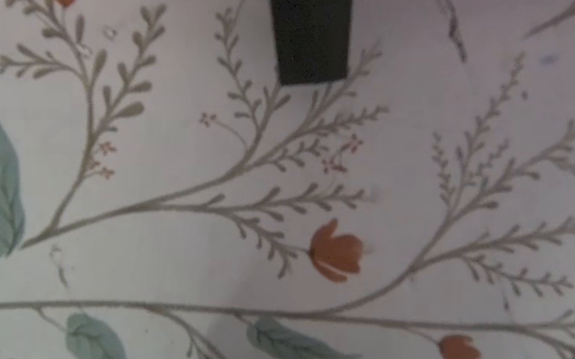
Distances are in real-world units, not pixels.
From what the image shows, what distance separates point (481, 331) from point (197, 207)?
64 mm

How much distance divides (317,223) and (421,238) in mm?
22

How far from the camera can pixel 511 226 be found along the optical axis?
10.1cm

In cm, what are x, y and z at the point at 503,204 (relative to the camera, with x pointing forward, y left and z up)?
(10.1, -4.4, -0.5)

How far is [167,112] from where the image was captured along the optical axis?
102 mm

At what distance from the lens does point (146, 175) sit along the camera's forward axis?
0.337ft

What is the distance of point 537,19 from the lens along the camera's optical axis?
0.10 m

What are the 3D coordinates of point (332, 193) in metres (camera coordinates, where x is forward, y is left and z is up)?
(0.102, -0.009, -0.003)

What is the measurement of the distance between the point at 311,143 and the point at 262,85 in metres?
0.01

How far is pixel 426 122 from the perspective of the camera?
10.0 centimetres

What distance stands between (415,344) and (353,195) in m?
0.03

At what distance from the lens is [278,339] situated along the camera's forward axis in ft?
0.34

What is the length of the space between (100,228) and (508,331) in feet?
0.29

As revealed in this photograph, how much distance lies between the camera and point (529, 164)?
100mm

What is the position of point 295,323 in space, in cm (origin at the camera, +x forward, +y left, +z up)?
(10.3, -0.1, -2.8)

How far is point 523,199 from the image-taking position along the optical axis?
10.0 cm

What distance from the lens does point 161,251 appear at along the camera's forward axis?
0.10m
